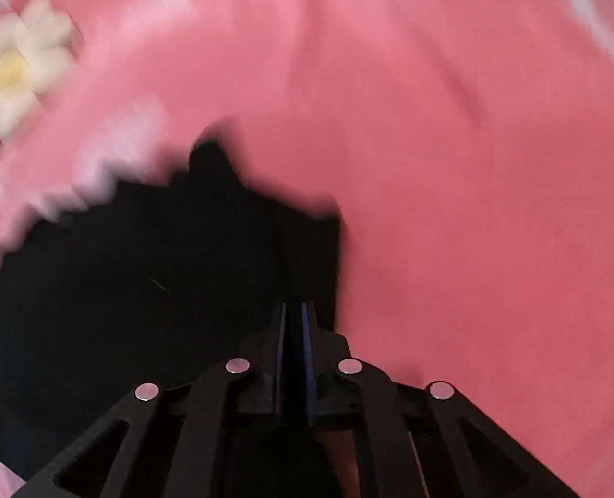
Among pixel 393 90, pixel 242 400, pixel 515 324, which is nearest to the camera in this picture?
pixel 242 400

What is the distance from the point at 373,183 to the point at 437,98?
10.3 cm

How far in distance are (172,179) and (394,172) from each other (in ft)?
0.49

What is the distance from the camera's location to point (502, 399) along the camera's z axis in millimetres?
110

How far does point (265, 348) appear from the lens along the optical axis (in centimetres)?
8.8

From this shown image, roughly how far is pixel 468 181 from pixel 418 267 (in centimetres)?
7.0

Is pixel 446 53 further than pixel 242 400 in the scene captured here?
Yes

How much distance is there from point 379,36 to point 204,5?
0.38 m

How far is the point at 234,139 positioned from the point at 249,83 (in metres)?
0.07

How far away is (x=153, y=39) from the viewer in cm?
37.9

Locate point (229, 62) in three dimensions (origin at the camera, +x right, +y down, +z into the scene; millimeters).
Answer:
(-77, -189, 251)

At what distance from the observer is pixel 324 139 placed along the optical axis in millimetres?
190

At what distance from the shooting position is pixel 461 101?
190 mm

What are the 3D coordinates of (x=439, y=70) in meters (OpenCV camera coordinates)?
(0.116, -0.151, 0.203)

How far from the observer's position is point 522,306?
5.03 inches

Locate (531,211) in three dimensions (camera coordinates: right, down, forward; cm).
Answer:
(14.3, -2.1, 14.8)

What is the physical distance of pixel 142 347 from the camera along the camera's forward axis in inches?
6.39

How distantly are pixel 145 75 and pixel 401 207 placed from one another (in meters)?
0.34

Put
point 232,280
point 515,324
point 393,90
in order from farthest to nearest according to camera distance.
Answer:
point 393,90 → point 232,280 → point 515,324

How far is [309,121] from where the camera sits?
199mm

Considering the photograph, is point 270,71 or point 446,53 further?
point 270,71

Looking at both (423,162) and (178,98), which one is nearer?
(423,162)

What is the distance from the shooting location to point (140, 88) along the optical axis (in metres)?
0.27
